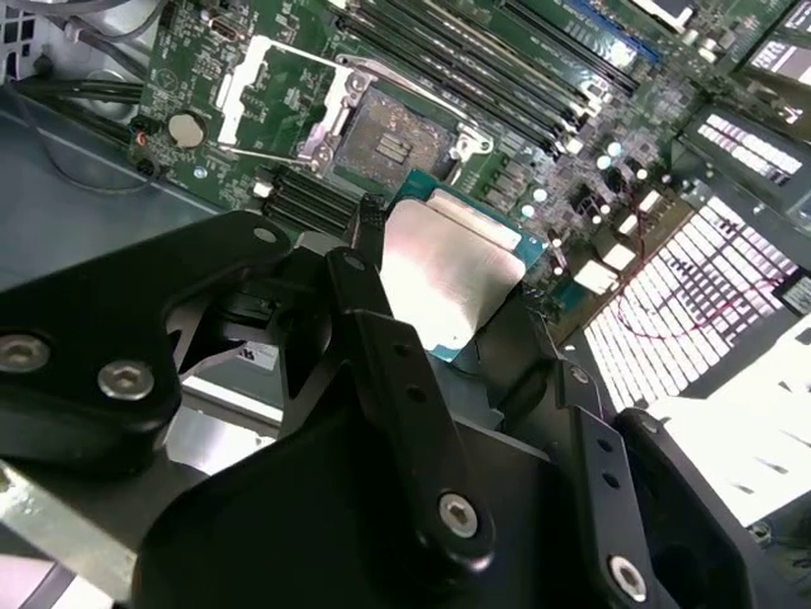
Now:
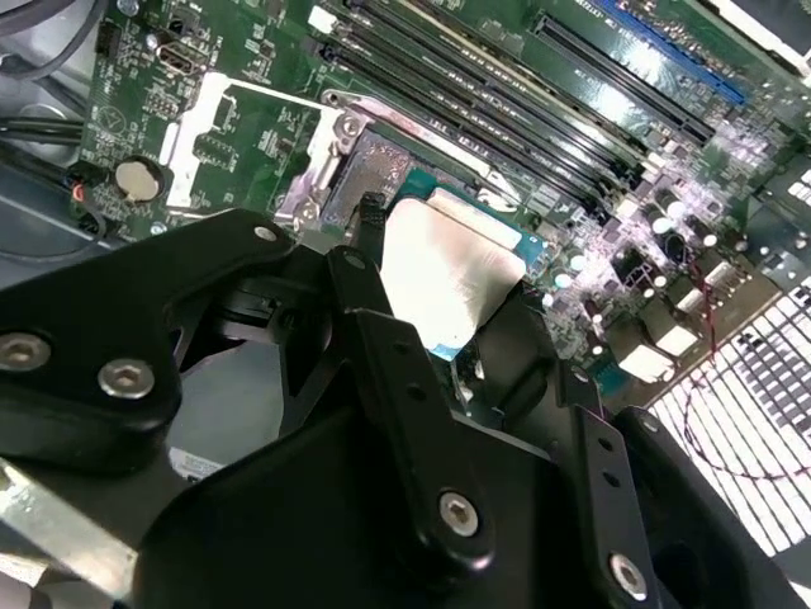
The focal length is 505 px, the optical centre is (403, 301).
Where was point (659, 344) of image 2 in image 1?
[606, 260]
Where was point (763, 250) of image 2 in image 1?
[684, 182]
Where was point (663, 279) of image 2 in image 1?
[607, 208]
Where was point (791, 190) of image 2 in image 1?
[700, 131]
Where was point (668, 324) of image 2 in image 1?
[612, 243]
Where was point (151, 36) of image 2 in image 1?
[204, 11]
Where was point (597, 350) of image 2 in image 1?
[558, 271]
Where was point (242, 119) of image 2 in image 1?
[272, 79]
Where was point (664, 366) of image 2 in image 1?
[611, 279]
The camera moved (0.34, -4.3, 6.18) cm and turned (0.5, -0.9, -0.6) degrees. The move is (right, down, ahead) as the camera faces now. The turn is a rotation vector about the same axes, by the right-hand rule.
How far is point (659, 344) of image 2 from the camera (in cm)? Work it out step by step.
Same point in image 1: (606, 260)
Lens distortion: small
Without the rotation = (606, 260) rotated by (-0.5, 0.9, 0.6) degrees = (616, 266)
Parallax in y = 266 - 344 = -78 px
Pixels from centre = 266 - 301 = -35 px
Depth = (focal length * move down - pixels from centre * move ahead) / parallax = (505 * (-4.3) - (-35) * 6.18) / (-78) = (-2171.5 - (-216.3)) / (-78) = -1955.2 / (-78) = 25.1 cm
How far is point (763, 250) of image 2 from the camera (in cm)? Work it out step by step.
Same point in image 1: (684, 182)
Lens distortion: small
Without the rotation = (684, 182) rotated by (-0.5, 0.9, 0.6) degrees = (695, 189)
Parallax in x = 695 - 763 = -68 px
Pixels from centre = 695 - 403 = 292 px
Depth = (focal length * move right - pixels from centre * move ahead) / parallax = (505 * 0.34 - 292 * 6.18) / (-68) = (171.7 - 1804.56) / (-68) = -1632.86 / (-68) = 24.0 cm
